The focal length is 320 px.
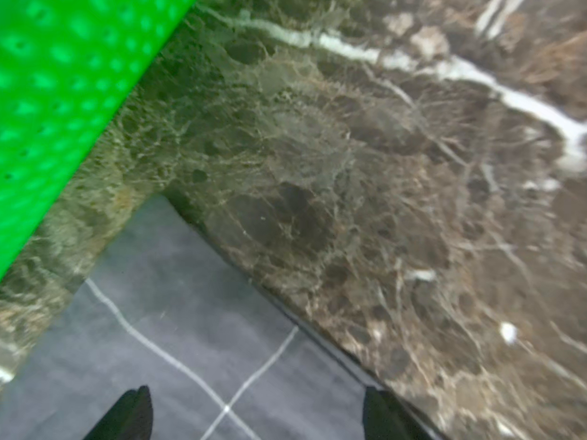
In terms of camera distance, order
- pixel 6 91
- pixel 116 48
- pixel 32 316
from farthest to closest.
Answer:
pixel 32 316
pixel 116 48
pixel 6 91

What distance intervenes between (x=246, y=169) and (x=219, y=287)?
46 millimetres

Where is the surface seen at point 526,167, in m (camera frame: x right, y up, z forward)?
(0.087, 0.019, 0.131)

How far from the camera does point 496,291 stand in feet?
0.42

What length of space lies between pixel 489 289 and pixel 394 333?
0.04 m

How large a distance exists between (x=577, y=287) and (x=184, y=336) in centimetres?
15.2

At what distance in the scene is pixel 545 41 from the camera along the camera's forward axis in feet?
0.43

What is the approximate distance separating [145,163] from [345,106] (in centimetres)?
8.4

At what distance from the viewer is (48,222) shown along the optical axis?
124 millimetres

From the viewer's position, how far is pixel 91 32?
3.07 inches

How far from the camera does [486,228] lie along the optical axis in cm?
12.9

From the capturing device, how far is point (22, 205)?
0.10m

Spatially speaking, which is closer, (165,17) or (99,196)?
(165,17)

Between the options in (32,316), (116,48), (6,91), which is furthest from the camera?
(32,316)

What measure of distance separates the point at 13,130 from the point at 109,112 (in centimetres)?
3.7

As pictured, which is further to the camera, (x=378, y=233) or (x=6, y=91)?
(x=378, y=233)

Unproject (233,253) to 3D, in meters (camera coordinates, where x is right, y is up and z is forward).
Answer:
(-0.025, -0.013, 0.126)

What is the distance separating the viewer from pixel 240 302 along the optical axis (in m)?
0.13

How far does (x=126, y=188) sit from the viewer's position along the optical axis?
12.6 cm

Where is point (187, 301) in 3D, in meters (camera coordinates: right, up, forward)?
(-0.044, -0.031, 0.125)

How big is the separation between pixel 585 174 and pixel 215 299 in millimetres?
148

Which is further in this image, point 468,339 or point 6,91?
point 468,339

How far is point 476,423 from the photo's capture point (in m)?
0.13
